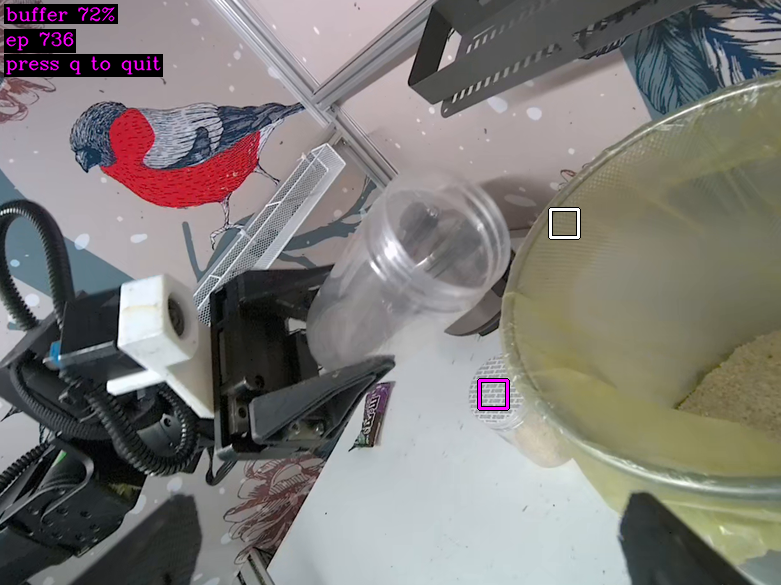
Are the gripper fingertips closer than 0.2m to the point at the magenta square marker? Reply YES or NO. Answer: NO
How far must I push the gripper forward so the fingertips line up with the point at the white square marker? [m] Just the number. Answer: 0.278
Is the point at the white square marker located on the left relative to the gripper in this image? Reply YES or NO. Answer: NO
